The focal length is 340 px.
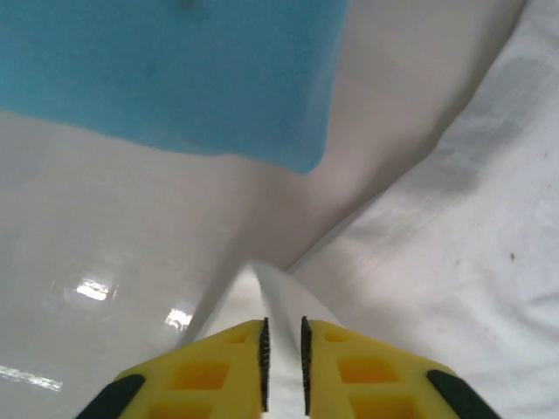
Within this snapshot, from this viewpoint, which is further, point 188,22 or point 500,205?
point 500,205

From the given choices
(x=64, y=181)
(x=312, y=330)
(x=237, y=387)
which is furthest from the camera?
(x=64, y=181)

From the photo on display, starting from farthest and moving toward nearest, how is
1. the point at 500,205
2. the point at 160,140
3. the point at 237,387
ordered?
1. the point at 500,205
2. the point at 160,140
3. the point at 237,387

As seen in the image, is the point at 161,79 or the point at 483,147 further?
the point at 483,147

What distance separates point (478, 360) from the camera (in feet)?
0.585

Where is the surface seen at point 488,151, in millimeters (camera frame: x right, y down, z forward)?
(88, -24, 143)

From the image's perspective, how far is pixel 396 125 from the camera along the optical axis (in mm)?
136

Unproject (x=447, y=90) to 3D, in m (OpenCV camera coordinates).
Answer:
(0.066, -0.047, 0.134)

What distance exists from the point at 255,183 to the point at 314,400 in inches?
3.34

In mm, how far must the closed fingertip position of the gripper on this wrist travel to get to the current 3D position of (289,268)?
59

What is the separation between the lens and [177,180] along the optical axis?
13.5 cm

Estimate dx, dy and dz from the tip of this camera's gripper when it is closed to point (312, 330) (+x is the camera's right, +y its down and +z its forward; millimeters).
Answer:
(6, -6, -12)

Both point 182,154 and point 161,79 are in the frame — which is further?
point 182,154

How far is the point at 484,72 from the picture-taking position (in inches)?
5.24

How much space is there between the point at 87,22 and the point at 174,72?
0.024m

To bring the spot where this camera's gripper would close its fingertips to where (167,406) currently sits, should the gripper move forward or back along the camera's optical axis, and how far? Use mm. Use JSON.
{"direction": "back", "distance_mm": 34}

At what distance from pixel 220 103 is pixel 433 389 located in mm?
87

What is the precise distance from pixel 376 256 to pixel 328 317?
3.5 cm

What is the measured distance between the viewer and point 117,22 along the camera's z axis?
8.9 centimetres

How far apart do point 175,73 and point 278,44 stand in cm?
3.0

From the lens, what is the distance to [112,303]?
0.148 meters

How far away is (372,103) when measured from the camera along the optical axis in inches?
5.23

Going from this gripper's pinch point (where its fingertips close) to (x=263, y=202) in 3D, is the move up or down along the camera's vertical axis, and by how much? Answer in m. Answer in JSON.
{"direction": "up", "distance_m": 0.037}

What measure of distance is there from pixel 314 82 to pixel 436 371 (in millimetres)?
83

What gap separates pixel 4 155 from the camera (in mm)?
126

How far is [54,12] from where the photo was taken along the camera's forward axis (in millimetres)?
86

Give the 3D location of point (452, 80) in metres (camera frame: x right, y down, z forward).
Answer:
(0.068, -0.050, 0.133)
